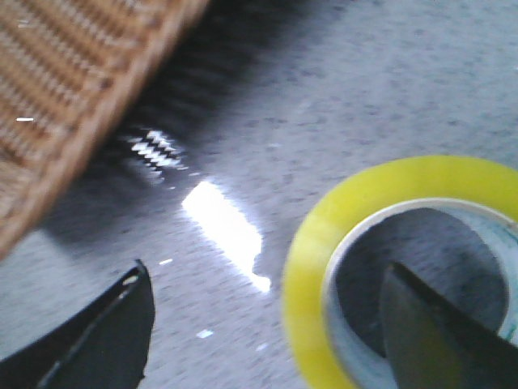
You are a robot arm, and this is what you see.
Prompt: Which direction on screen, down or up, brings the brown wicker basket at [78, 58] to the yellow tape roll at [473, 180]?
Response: down

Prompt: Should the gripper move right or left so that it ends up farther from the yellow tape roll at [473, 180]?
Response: left

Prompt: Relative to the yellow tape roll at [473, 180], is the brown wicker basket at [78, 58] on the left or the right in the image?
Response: left

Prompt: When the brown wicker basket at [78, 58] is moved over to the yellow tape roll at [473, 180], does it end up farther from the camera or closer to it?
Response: closer

